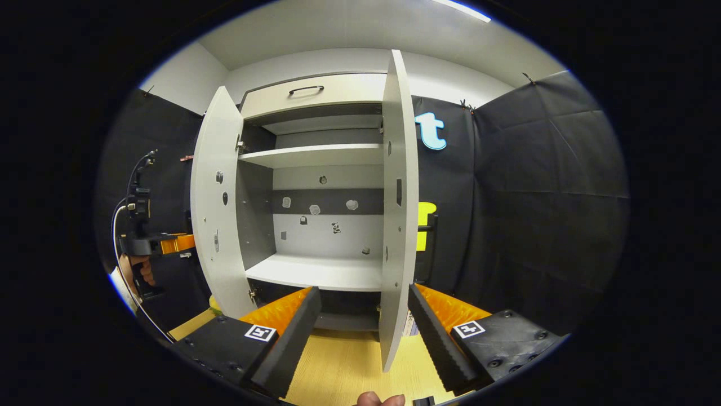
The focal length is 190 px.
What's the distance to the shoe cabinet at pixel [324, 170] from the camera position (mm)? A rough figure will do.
709 mm.
